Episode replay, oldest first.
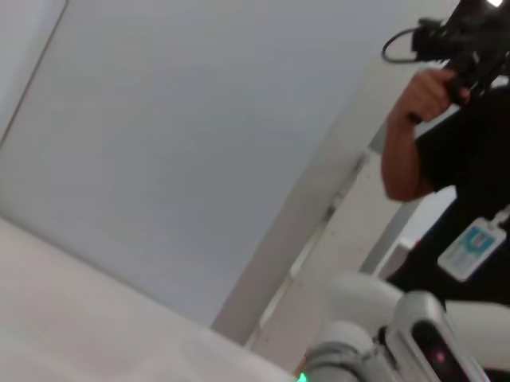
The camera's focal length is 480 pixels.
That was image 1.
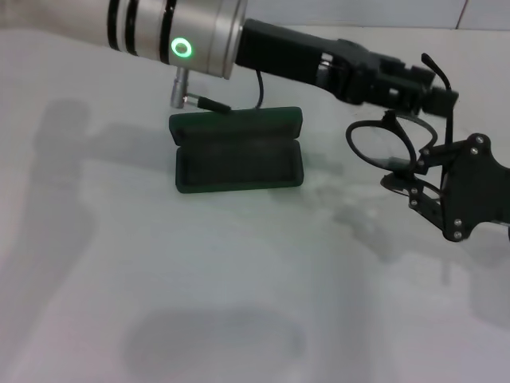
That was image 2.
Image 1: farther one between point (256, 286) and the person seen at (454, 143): Point (256, 286).
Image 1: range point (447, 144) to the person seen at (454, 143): 11 millimetres.
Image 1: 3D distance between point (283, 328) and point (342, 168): 498 millimetres.
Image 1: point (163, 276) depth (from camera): 723 millimetres.
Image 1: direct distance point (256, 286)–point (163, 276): 658 millimetres.
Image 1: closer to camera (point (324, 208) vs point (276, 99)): Point (276, 99).
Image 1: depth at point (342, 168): 1292 millimetres.
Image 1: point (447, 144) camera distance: 760 millimetres.
